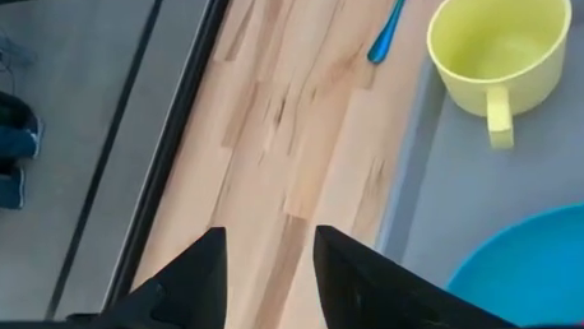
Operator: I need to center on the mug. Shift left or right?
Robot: right
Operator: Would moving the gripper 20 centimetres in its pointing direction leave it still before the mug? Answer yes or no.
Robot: yes
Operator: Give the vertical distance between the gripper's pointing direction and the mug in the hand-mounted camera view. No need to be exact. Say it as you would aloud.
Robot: up: five centimetres
